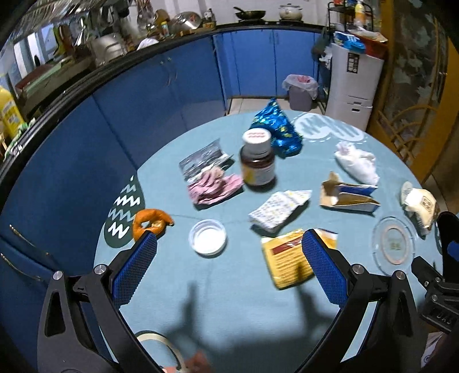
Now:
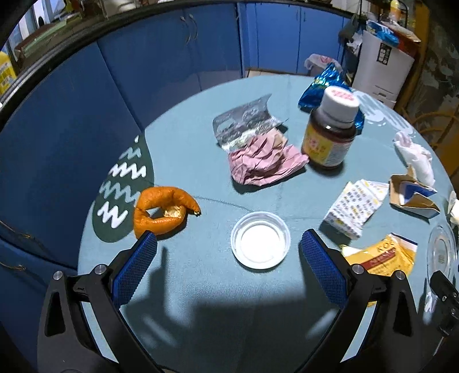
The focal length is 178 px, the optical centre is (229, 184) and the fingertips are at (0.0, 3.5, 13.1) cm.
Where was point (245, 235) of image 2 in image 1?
[200, 235]
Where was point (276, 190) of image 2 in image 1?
[221, 206]
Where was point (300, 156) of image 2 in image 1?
[238, 181]
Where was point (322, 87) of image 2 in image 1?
[259, 124]
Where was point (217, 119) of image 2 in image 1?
[182, 163]
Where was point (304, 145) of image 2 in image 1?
[242, 173]
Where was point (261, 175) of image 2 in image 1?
[210, 197]
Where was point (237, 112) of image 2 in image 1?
[196, 155]
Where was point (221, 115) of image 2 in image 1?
[184, 159]
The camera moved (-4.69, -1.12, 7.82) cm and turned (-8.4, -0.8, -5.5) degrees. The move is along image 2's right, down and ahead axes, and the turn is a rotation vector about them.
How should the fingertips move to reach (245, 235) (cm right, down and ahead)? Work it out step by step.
Same point in image 1: (200, 235)
Lens distortion: small
With the camera's turn undone = (200, 235) rotated by (8.4, 0.8, 5.5) degrees = (200, 205)
Disparity in x = 200 - 245 = -45 px
Pixels from centre = 200 - 229 = -29 px
Depth = (focal length * move right - pixels from centre * move ahead) / disparity = (178 * (-4.69) - (-29) * 7.82) / (-45) = (-834.82 - (-226.78)) / (-45) = -608.04 / (-45) = 13.5 cm
Right of the camera = (x - centre x) * depth / focal length = (245 - 229) * 13.5 / 178 = 1.2 cm
Down from the camera = (y - centre y) * depth / focal length = (235 - 184) * 13.5 / 178 = 3.9 cm
Offset = (right, down, depth) - fingertips = (1.2, 3.9, 13.5) - (0.0, 3.5, 13.1) = (1.2, 0.4, 0.4) cm
Would closing now pinch that exact spot? yes
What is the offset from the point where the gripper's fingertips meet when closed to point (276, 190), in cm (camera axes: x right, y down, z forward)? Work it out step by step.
Same point in image 1: (221, 206)
Lens distortion: small
With the camera's turn undone = (221, 206) rotated by (8.4, 0.8, 5.5) degrees = (223, 179)
Disparity in x = 223 - 276 = -53 px
Pixels from centre = 223 - 229 = -6 px
Depth = (focal length * move right - pixels from centre * move ahead) / disparity = (178 * (-4.69) - (-6) * 7.82) / (-53) = (-834.82 - (-46.92)) / (-53) = -787.9 / (-53) = 14.9 cm
Right of the camera = (x - centre x) * depth / focal length = (276 - 229) * 14.9 / 178 = 3.9 cm
Down from the camera = (y - centre y) * depth / focal length = (190 - 184) * 14.9 / 178 = 0.5 cm
Offset = (right, down, depth) - fingertips = (3.9, 0.5, 14.9) - (0.0, 3.5, 13.1) = (3.9, -3.0, 1.8) cm
Would closing now pinch that exact spot? no
